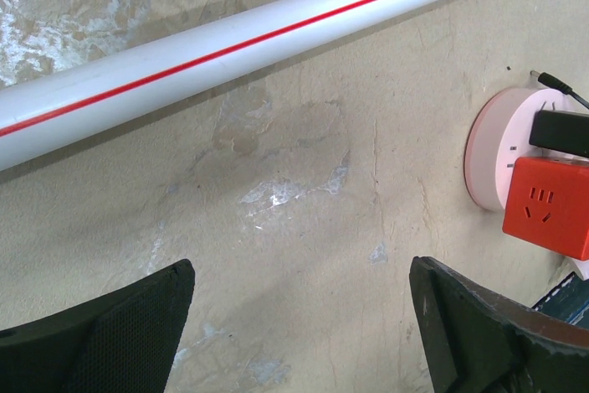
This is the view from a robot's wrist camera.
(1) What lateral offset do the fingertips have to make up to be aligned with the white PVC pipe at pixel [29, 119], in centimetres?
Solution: left by 9.7 cm
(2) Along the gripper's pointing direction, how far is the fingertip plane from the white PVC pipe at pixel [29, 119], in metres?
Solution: 0.026 m
